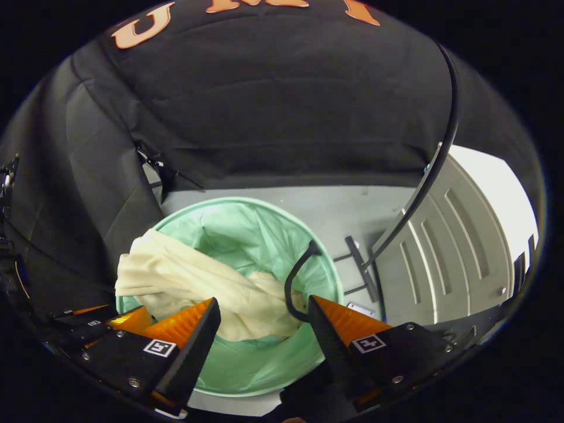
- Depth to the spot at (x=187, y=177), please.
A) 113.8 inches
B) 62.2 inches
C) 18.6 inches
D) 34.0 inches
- D) 34.0 inches
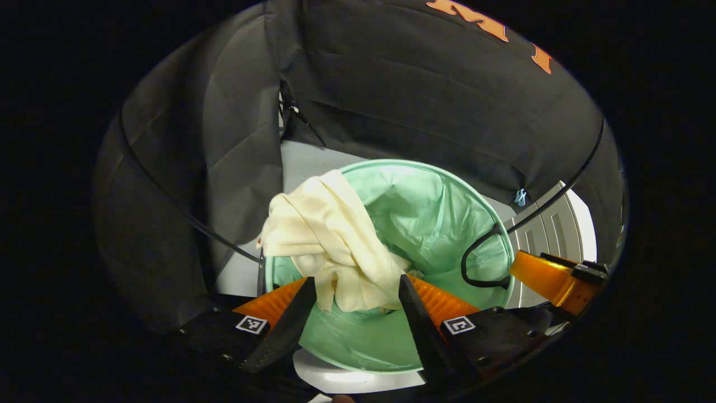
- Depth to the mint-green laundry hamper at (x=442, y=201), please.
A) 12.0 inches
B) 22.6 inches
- A) 12.0 inches
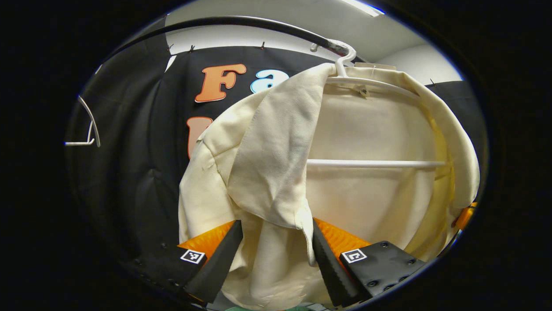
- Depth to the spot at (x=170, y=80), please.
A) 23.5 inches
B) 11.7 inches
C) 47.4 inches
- A) 23.5 inches
